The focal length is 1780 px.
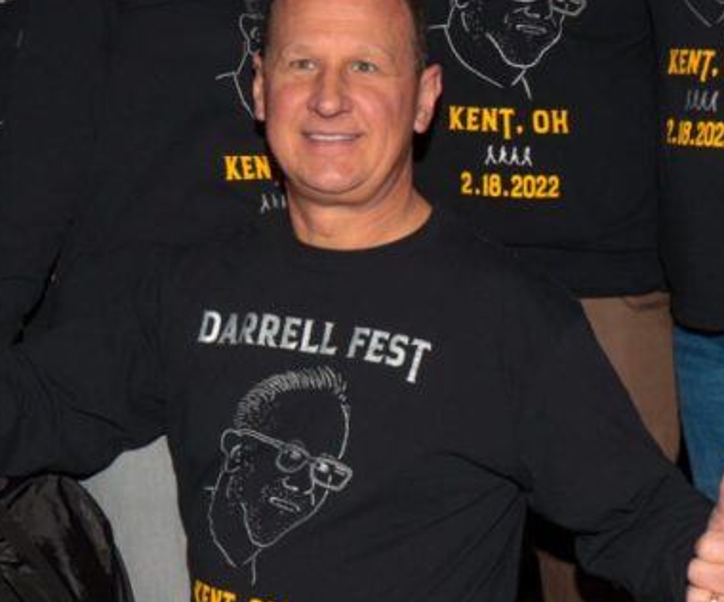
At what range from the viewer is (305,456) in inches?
79.8

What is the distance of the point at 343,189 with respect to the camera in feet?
6.73

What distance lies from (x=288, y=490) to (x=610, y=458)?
0.36m

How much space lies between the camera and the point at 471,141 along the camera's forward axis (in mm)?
2494

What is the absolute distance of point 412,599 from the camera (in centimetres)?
203

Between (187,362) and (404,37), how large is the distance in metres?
0.47

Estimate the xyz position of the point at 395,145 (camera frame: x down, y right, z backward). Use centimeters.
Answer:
(-18, 4, -207)

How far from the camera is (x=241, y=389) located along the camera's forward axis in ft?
6.77

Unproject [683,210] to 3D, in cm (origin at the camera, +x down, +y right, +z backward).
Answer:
(-12, 42, -234)

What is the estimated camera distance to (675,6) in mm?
2351

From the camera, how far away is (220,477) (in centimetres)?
206

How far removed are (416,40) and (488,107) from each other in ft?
1.22

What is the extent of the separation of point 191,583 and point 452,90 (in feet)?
2.56

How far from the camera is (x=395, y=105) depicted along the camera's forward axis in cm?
207

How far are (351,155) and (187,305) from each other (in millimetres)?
281

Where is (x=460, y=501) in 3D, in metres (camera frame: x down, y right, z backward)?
(0.23, 0.11, -2.05)

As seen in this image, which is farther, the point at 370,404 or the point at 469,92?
the point at 469,92

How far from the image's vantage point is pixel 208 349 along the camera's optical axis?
2.10m

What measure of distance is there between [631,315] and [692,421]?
21cm
